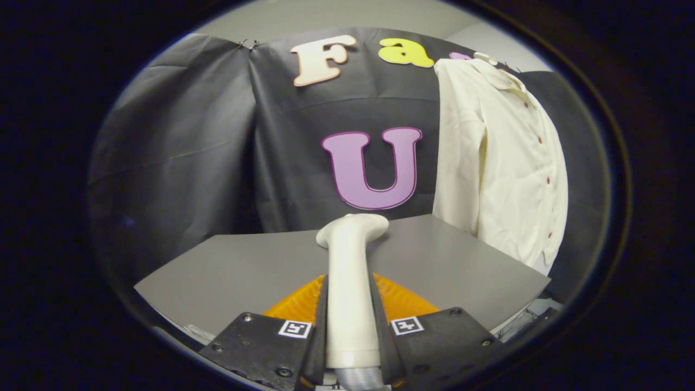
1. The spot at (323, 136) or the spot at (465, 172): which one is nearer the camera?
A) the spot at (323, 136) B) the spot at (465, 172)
B) the spot at (465, 172)
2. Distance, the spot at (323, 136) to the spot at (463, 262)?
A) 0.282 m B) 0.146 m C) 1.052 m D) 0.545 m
D) 0.545 m
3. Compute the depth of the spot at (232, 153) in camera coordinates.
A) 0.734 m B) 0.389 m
B) 0.389 m
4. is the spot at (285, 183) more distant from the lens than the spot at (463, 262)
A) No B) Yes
B) Yes
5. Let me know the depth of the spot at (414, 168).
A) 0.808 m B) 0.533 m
B) 0.533 m
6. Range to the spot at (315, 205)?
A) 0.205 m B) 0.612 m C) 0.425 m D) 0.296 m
B) 0.612 m
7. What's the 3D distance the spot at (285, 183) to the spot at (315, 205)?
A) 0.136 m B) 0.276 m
A) 0.136 m
